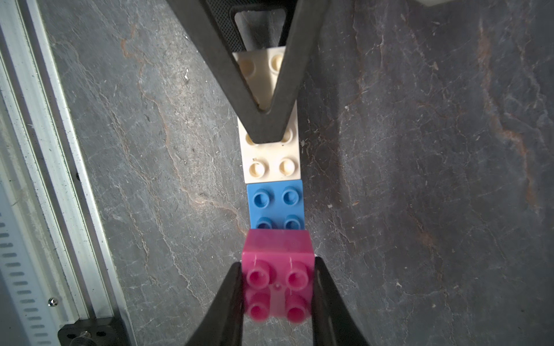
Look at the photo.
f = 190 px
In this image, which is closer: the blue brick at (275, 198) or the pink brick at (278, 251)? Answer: The pink brick is the nearer one.
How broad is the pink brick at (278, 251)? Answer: About 2.9 centimetres.
